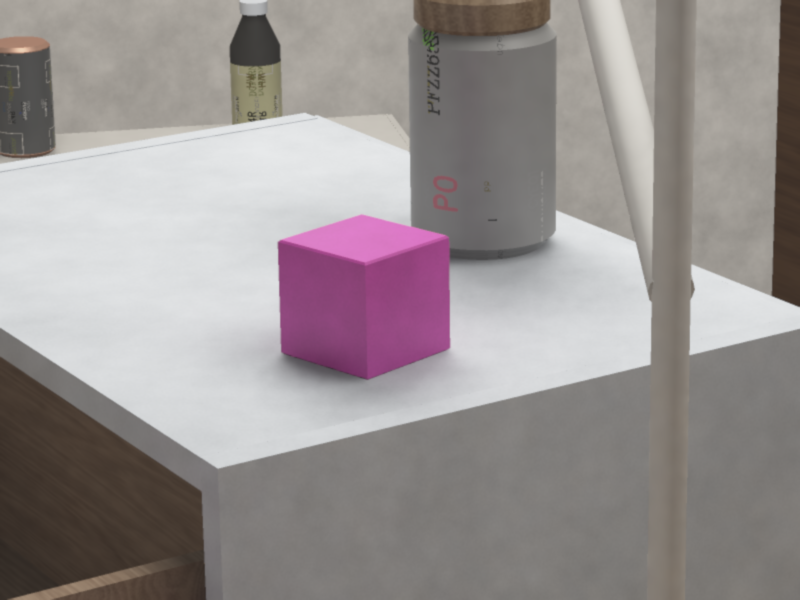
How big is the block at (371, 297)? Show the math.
Real size: about 6.3 cm
Endpoints: (279, 297), (449, 297)
Size in the image = 449 - 279 = 170 px
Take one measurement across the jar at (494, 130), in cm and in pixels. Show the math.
Real size: about 6.0 cm
Endpoints: (409, 130), (555, 130)
Size in the image = 555 - 409 = 146 px
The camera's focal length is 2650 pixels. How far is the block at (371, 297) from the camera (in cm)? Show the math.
Depth = focal length * real size / size in the image = 2650 * 6.3 / 170 = 98.2 cm
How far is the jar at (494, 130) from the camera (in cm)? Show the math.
Depth = focal length * real size / size in the image = 2650 * 6.0 / 146 = 108.9 cm
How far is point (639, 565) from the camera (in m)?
0.994
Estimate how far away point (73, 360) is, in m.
0.987
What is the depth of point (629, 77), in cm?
84.3
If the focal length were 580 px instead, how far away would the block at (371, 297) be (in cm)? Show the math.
Depth = focal length * real size / size in the image = 580 * 6.3 / 170 = 21.5 cm
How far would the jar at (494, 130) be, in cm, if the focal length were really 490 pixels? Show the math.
Depth = focal length * real size / size in the image = 490 * 6.0 / 146 = 20.1 cm
